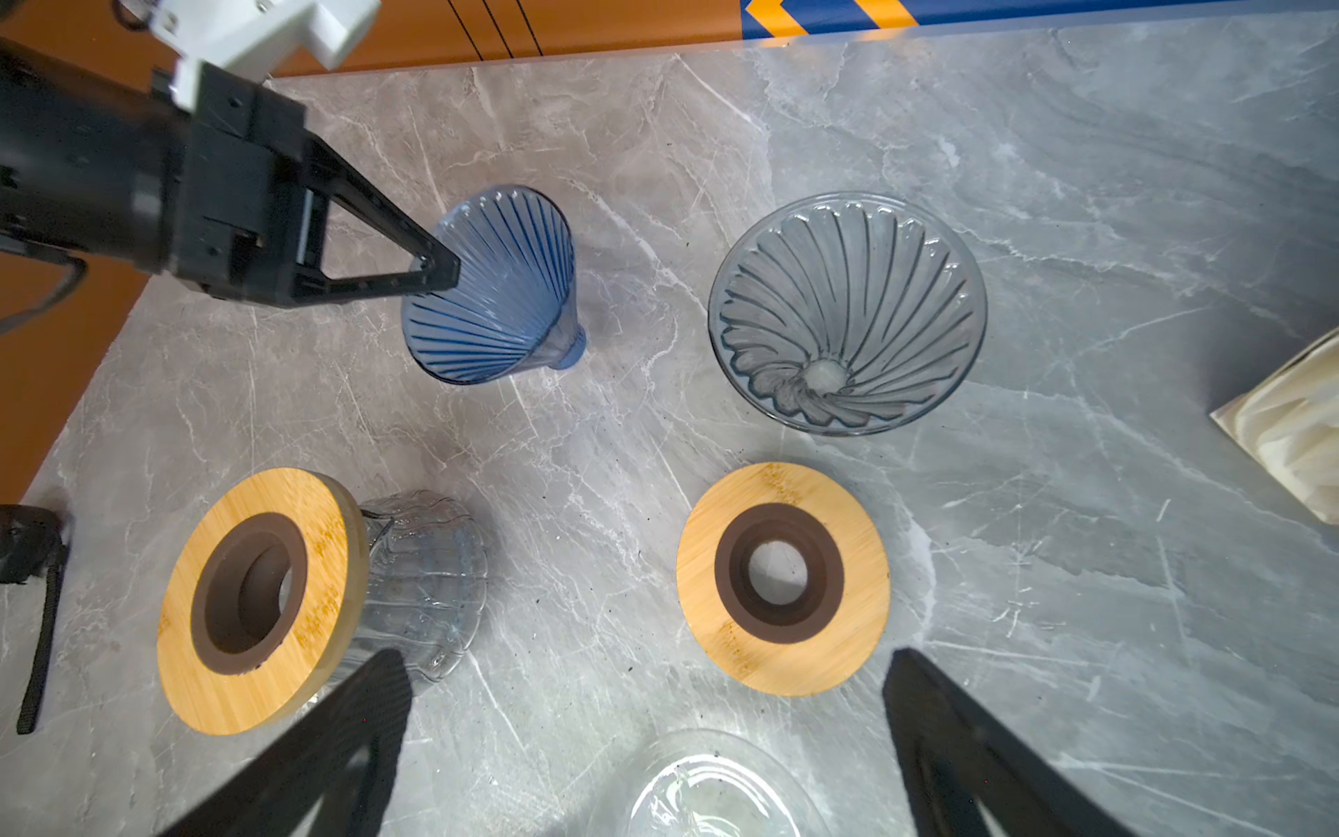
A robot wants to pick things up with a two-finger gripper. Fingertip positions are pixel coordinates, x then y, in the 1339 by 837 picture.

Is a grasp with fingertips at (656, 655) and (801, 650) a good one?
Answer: No

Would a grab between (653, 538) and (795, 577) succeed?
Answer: Yes

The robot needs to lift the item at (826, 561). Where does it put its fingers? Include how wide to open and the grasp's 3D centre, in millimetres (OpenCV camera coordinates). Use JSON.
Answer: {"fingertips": [[774, 564], [798, 716]], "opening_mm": 64, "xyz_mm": [65, 108, 233]}

